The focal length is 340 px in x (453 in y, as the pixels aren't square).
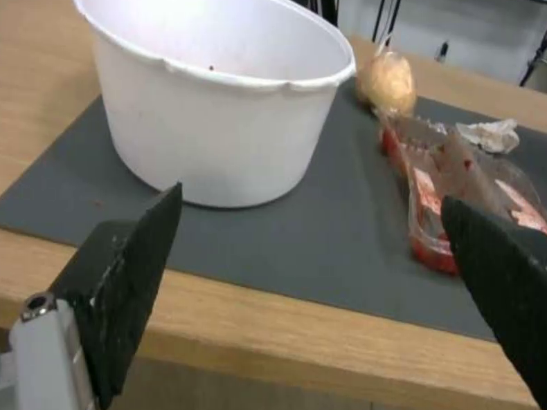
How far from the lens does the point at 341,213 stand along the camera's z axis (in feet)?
0.991

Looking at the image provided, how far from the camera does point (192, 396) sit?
98.9 centimetres

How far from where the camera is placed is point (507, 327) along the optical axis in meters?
0.091

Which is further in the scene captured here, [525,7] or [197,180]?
[525,7]

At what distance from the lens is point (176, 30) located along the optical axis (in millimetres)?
371

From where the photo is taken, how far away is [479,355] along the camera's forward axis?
0.231 metres

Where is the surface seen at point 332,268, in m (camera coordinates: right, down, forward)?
(0.045, 0.036, 0.257)

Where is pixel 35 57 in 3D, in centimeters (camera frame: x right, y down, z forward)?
(-27.1, -12.7, 38.6)

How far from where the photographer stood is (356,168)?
1.175 feet

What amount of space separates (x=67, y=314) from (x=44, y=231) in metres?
0.187

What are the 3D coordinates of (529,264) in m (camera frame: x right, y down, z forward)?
(0.065, 0.011, 0.083)

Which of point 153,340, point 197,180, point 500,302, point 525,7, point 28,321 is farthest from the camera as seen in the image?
point 525,7

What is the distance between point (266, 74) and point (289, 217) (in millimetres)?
159

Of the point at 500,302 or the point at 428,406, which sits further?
the point at 428,406

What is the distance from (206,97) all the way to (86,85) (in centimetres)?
21.9

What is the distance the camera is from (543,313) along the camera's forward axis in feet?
0.257

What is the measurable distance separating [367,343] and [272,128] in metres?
0.131

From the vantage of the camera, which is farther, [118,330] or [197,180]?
[197,180]

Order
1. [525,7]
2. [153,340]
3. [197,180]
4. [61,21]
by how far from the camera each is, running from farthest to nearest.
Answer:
[525,7], [61,21], [197,180], [153,340]

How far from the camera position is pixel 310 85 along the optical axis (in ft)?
0.742

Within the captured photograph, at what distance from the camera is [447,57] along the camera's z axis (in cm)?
277.2

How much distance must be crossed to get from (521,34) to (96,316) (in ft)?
11.361

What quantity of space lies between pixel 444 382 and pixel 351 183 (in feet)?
0.543
